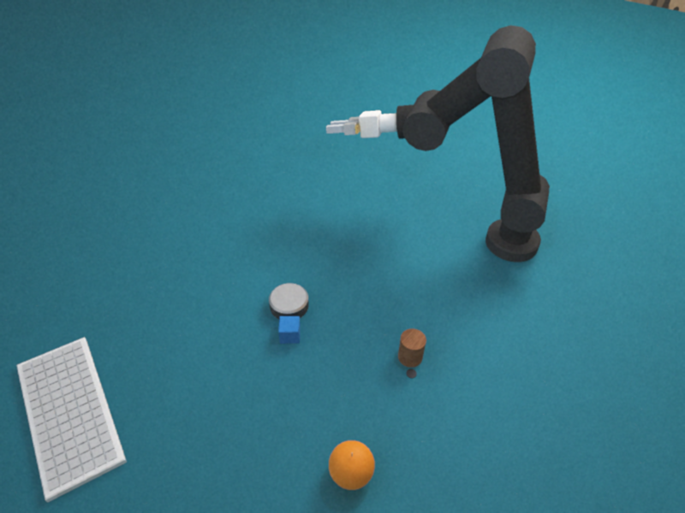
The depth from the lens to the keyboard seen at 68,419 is 965 mm.
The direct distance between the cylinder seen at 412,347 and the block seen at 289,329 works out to 249 mm.
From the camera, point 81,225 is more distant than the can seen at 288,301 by 215 mm.
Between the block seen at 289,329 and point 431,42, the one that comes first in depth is the block seen at 289,329.
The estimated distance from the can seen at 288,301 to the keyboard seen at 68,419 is 465 mm.
